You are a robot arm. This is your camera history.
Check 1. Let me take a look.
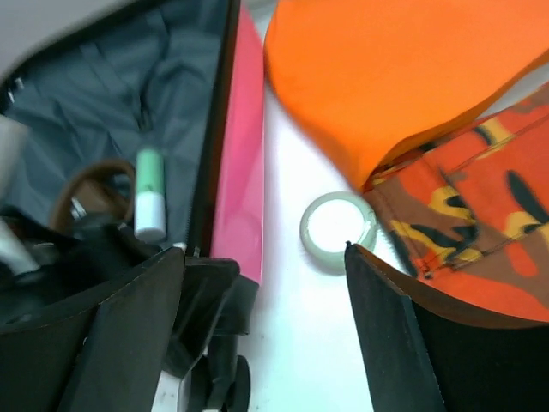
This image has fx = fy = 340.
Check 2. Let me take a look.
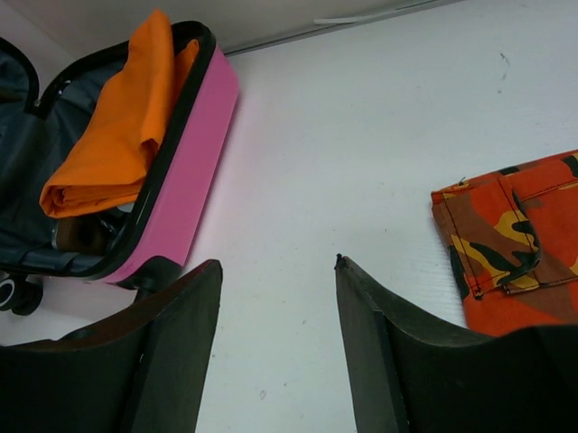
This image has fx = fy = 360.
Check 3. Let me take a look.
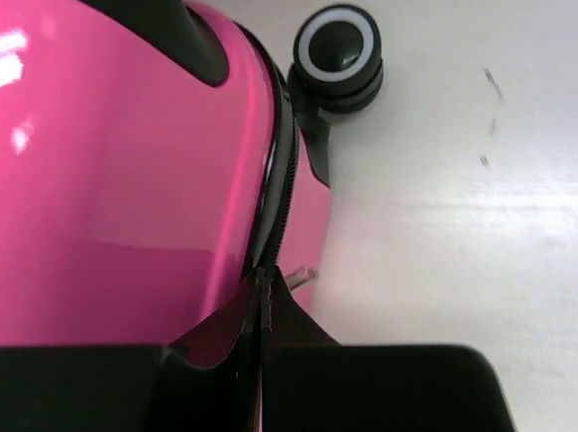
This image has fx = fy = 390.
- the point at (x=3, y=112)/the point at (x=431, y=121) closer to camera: The point at (x=3, y=112).
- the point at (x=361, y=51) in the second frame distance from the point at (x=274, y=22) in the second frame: 20.9 centimetres.
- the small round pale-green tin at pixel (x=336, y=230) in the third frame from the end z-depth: 32.2 centimetres.
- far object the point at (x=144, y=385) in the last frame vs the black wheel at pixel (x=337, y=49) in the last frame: The black wheel at pixel (x=337, y=49) in the last frame.
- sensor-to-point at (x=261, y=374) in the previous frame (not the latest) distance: 36.8 centimetres.
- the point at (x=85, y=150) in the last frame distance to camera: 9.8 centimetres.
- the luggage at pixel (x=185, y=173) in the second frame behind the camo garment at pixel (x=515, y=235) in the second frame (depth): 17.3 centimetres.
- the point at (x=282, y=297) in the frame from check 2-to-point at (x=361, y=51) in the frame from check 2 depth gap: 12.6 centimetres.
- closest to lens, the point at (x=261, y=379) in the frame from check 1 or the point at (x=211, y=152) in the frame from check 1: The point at (x=211, y=152) in the frame from check 1.
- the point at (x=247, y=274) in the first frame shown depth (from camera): 28.5 centimetres.
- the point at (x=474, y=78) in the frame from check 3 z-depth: 25.2 centimetres.
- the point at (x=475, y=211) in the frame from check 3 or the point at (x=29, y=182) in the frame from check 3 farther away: The point at (x=475, y=211) in the frame from check 3.
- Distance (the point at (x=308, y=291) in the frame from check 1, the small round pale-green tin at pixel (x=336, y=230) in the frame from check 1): 7.0 centimetres.
